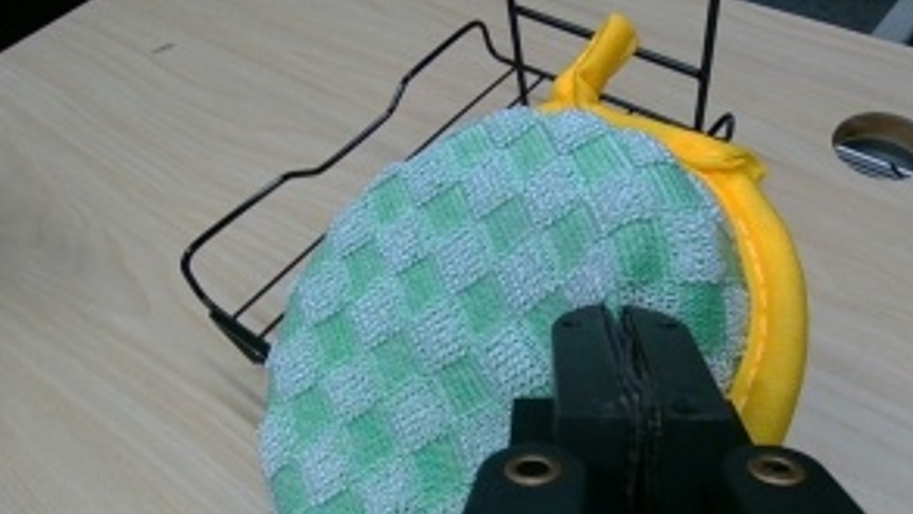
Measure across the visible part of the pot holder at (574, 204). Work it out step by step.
True size ≈ 12.3 cm
Edge pixels: (268, 372), (767, 205)
Apparent size = √((767 − 268)² + (372 − 205)²) = 526 px
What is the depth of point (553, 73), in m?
0.40
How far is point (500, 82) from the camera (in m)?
0.40
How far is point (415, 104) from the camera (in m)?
0.40
